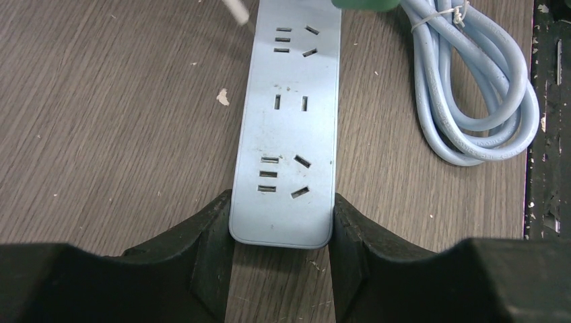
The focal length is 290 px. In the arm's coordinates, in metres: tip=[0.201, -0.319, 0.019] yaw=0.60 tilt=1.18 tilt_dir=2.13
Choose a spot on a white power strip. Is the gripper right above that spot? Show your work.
White power strip: pixel (284, 180)
Where the gripper would land: (280, 198)
Error right in the picture ≈ -0.001 m
Error up in the picture ≈ 0.003 m
Picture right, in the arm's axes = (cos(yaw), sin(yaw)) = (cos(0.60), sin(0.60)) = (0.825, 0.565)
Picture up, in the arm's axes = (-sin(yaw), cos(yaw)) = (-0.565, 0.825)
Move = error right × picture right + error up × picture up = -0.001 × (0.825, 0.565) + 0.003 × (-0.565, 0.825) = (-0.003, 0.002) m
New position = tip + move = (0.201, -0.319) + (-0.003, 0.002) = (0.198, -0.317) m
Length of the move = √((-0.003)² + 0.002²) = 0.004 m
Lined up (within 0.02 m)? 0.004 < 0.02, so yes
